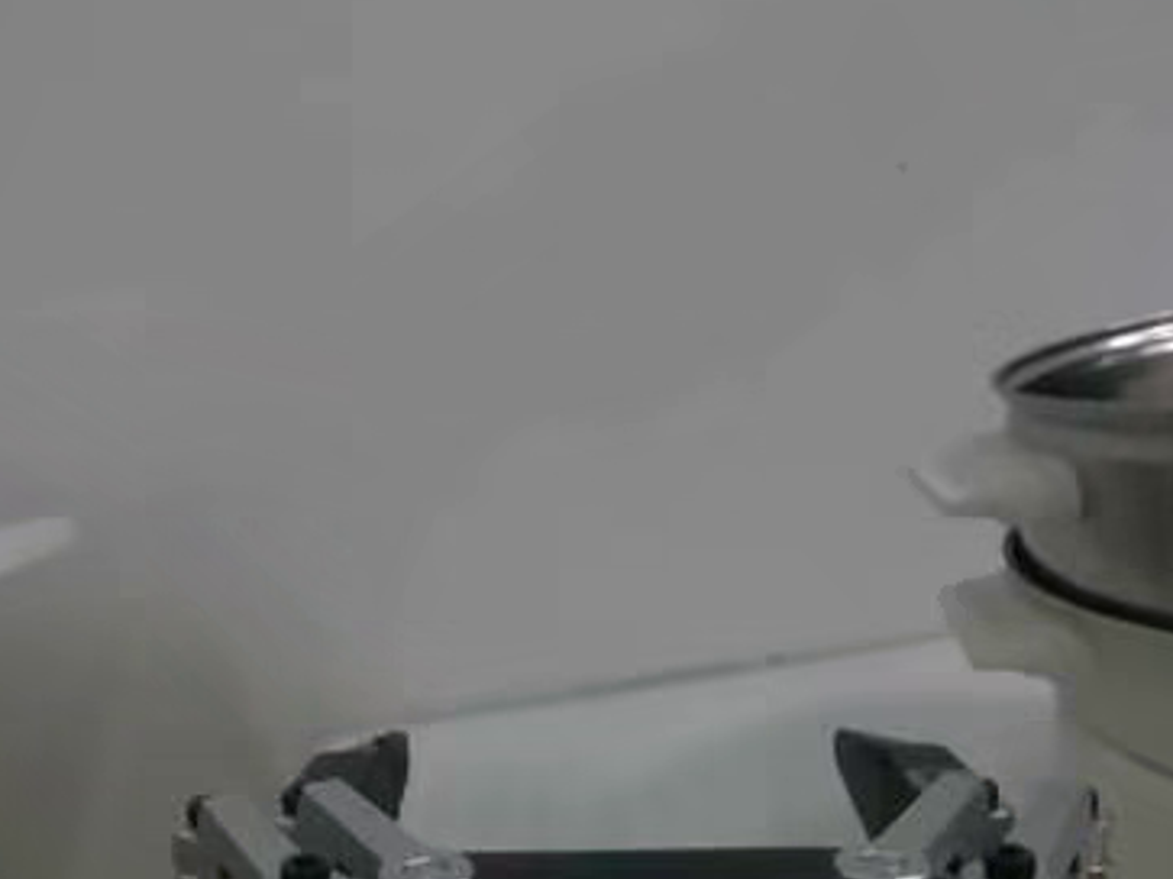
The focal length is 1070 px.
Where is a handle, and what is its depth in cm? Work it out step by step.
Position in the image: (987, 479)
Opposite edges: (916, 479), (1077, 479)
Apparent size = 1077 - 916 = 161 px
Actual size ≈ 5.9 cm
Distance = focal length · actual size / apparent size = 1070 · 5.9 / 161 = 39.2 cm
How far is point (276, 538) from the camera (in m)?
0.777
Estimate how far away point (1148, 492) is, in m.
0.331
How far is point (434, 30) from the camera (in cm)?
69.2
